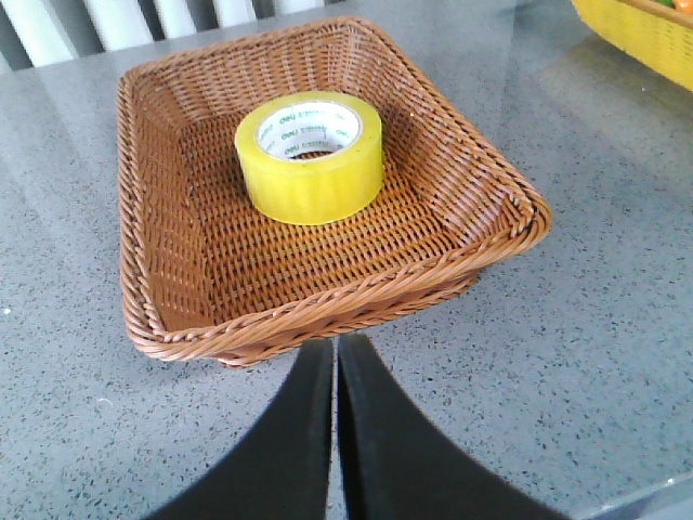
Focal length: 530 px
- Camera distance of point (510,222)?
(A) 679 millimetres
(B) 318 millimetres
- (B)
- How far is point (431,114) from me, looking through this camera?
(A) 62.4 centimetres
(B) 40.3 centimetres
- (B)
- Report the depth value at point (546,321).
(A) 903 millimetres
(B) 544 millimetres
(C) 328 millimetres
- (C)
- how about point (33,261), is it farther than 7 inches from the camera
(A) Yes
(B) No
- (A)
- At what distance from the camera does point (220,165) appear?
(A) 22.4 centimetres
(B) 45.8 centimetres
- (B)
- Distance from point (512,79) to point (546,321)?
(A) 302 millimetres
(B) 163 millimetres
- (A)
